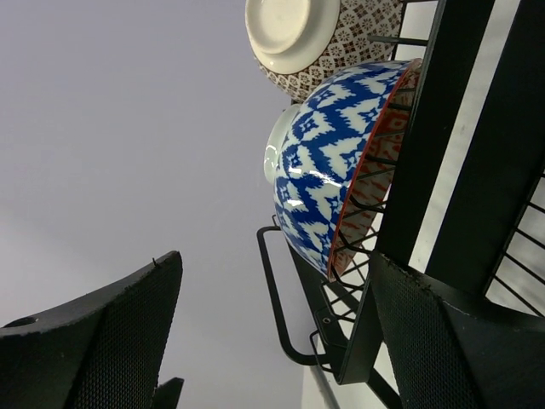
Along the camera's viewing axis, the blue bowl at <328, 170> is 126 millimetres out.
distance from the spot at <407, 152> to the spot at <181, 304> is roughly 607 millimetres
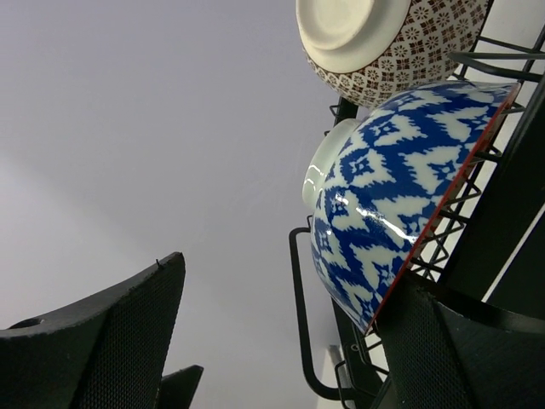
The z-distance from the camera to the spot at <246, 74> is 548 millimetres.
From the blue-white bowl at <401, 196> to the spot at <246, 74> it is 508 millimetres.
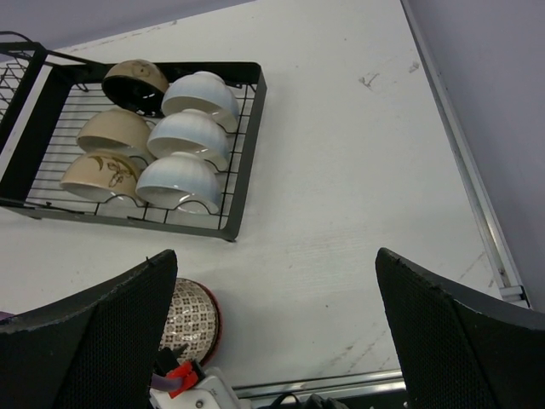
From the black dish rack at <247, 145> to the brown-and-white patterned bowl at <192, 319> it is 255 millimetres.
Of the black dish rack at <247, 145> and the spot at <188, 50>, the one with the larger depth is the spot at <188, 50>.
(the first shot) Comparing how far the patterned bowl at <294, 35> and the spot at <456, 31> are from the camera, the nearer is the spot at <456, 31>.
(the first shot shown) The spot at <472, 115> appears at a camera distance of 256 millimetres.
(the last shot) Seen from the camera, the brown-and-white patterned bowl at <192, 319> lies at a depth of 399 millimetres.
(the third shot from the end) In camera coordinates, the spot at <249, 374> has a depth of 713 millimetres.
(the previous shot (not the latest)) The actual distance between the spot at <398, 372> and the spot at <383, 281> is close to 35 millimetres.
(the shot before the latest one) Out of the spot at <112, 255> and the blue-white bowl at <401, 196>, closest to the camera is the blue-white bowl at <401, 196>.
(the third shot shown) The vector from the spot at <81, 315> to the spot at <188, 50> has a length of 687 millimetres.
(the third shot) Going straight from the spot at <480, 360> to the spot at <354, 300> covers 396 millimetres.
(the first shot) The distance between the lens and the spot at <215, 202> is 621 millimetres.
